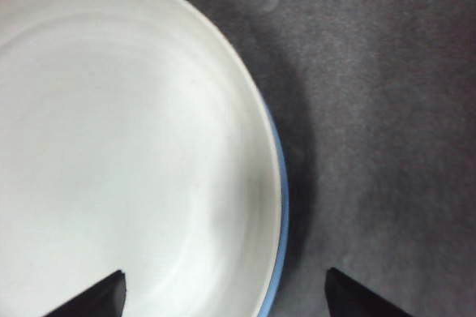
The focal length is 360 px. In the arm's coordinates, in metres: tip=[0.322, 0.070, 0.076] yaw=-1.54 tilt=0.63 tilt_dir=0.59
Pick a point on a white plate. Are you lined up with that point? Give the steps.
White plate: pixel (105, 179)
Going straight down, the gripper lands at: (254, 274)
Offset right in the picture ~ -0.084 m
Offset up in the picture ~ 0.047 m
Picture right, in the arm's axes = (cos(yaw), sin(yaw)) = (cos(-1.54), sin(-1.54)) = (0.031, -1.000)
Picture up, in the arm's axes = (-sin(yaw), cos(yaw)) = (1.000, 0.031)
Move = offset right * picture right + offset up * picture up = -0.084 * (0.031, -1.000) + 0.047 * (1.000, 0.031) = (0.044, 0.085) m
Target = tip + move = (0.322, 0.070) + (0.044, 0.085) = (0.366, 0.155) m
Distance to move = sqrt(0.044**2 + 0.085**2) = 0.096 m
Lined up (within 0.02 m)? 0.096 >= 0.02, so no
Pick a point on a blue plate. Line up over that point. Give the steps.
Blue plate: pixel (282, 211)
Going straight down, the gripper lands at: (254, 274)
Offset right in the picture ~ 0.013 m
Offset up in the picture ~ 0.027 m
Picture right, in the arm's axes = (cos(yaw), sin(yaw)) = (cos(-1.54), sin(-1.54)) = (0.031, -1.000)
Picture up, in the arm's axes = (-sin(yaw), cos(yaw)) = (1.000, 0.031)
Move = offset right * picture right + offset up * picture up = 0.013 * (0.031, -1.000) + 0.027 * (1.000, 0.031) = (0.027, -0.012) m
Target = tip + move = (0.322, 0.070) + (0.027, -0.012) = (0.349, 0.058) m
Distance to move = sqrt(0.027**2 + (-0.012)**2) = 0.030 m
Lined up to begin with (within 0.02 m)? 0.030 >= 0.02, so no
